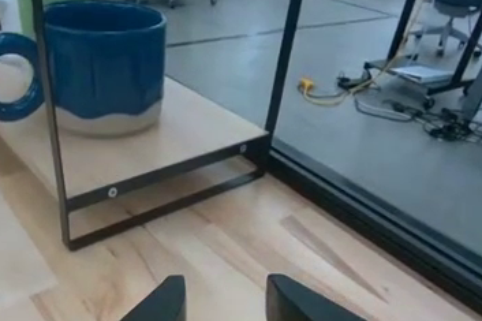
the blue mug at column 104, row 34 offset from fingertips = left 69 millimetres / up 64 millimetres / forward 254 millimetres
